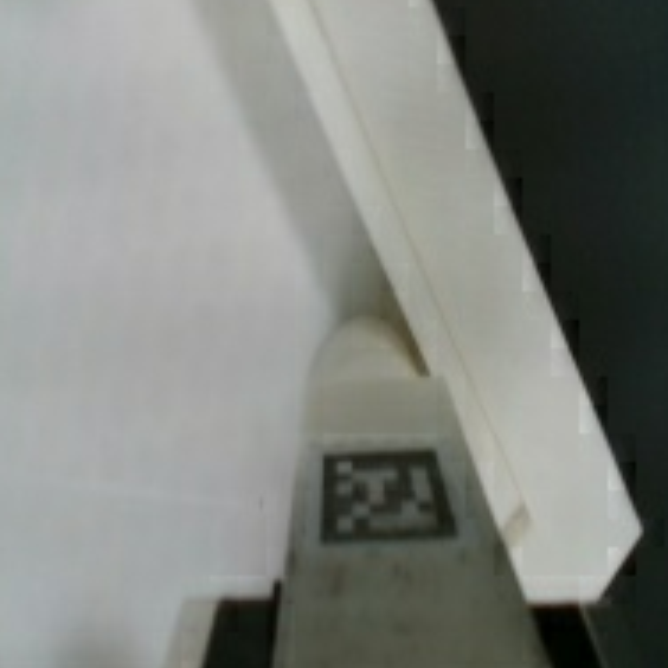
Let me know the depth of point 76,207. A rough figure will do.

around 15 cm

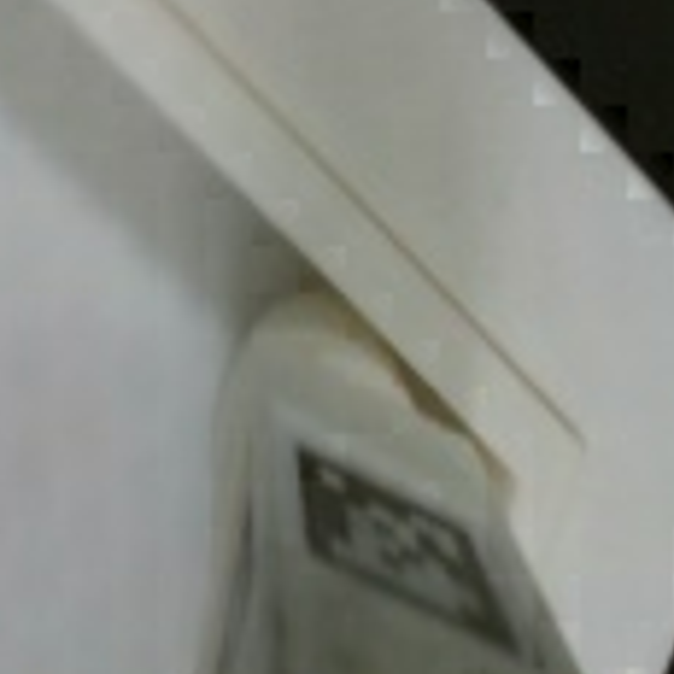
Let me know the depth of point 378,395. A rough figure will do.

around 13 cm

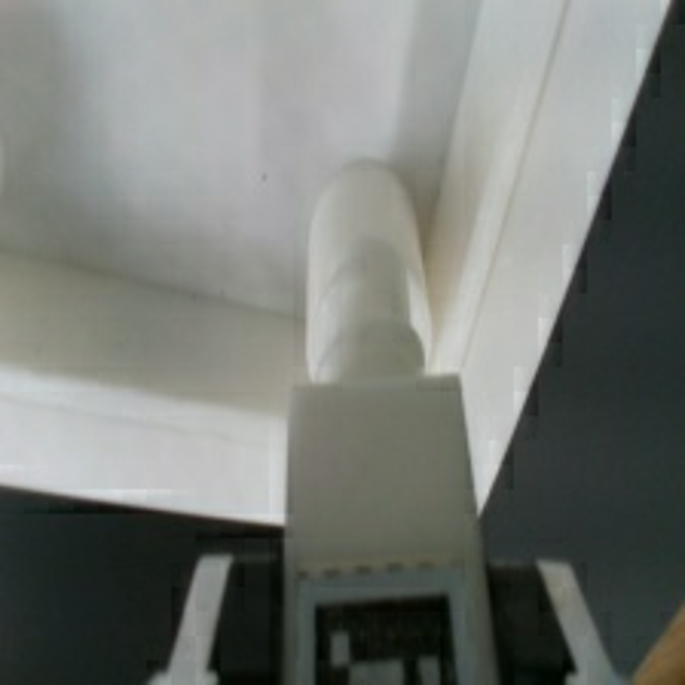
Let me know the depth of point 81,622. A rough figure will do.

around 21 cm

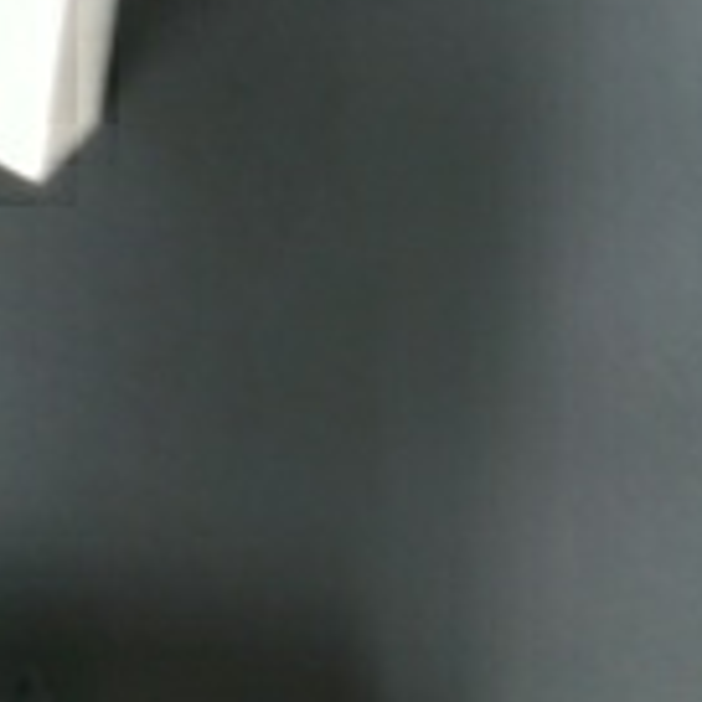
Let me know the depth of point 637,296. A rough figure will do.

around 14 cm

